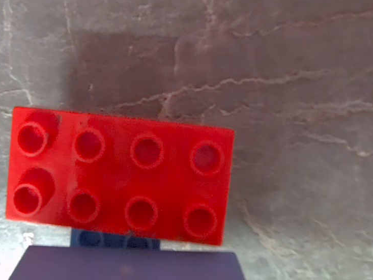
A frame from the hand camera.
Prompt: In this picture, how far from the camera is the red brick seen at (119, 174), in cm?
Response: 9.5 centimetres

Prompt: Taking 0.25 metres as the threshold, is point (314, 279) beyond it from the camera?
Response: no

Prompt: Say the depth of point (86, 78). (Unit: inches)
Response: 5.1 inches

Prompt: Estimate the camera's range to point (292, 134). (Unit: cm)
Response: 13.9 centimetres

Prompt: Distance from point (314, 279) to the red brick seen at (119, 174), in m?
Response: 0.095 metres

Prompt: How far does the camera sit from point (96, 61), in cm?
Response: 12.8 centimetres

